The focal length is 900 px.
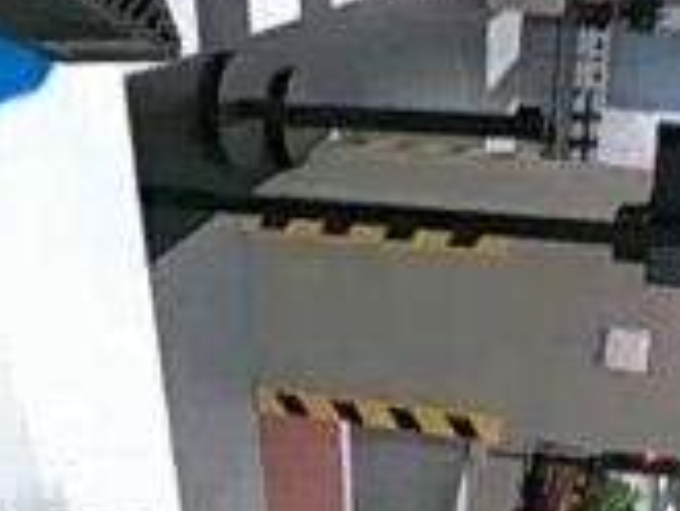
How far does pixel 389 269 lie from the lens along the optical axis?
2647mm

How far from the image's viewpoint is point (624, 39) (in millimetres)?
11754

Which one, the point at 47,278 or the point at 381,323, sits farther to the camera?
the point at 381,323

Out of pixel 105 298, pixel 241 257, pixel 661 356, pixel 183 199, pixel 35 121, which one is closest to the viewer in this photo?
pixel 35 121

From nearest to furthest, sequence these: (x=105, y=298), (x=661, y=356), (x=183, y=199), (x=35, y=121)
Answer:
(x=35, y=121) < (x=105, y=298) < (x=183, y=199) < (x=661, y=356)

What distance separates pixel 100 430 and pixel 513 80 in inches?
318.18

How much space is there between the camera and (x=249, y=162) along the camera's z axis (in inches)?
109.71

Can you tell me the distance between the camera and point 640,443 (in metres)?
2.597

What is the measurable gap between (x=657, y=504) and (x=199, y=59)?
10741mm

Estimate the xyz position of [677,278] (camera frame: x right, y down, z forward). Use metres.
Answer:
(0.690, 0.045, 1.736)

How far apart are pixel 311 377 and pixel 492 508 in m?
6.802

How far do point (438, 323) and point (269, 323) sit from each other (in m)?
0.536

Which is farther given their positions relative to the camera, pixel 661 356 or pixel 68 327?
pixel 661 356

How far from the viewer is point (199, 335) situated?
2.554m

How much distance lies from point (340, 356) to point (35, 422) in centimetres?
220.8

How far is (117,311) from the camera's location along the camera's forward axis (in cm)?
69.0

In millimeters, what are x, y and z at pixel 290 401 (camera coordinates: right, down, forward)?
(-145, 474, 2923)

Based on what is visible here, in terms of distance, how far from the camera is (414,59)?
4.636 m

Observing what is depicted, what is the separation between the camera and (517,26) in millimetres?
8039

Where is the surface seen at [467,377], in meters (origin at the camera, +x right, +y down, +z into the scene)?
(0.397, 0.373, 2.695)

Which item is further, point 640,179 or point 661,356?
point 640,179

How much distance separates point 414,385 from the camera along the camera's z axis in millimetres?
2760

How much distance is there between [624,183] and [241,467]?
5.131 ft
